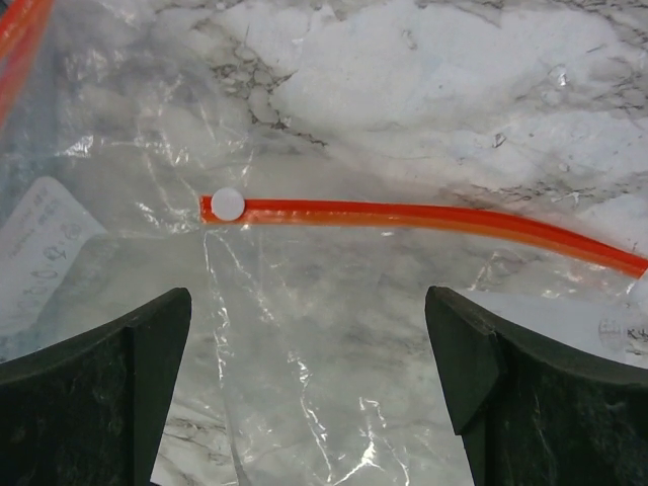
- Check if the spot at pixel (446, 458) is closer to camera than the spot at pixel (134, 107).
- Nope
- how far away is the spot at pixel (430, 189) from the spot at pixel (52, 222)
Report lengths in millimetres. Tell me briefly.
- About 228 millimetres.
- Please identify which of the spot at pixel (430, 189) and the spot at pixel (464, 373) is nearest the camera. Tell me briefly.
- The spot at pixel (464, 373) is closest.
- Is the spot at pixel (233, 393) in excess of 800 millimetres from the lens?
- Nope
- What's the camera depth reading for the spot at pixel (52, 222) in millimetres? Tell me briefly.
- Roughly 227 millimetres from the viewpoint.
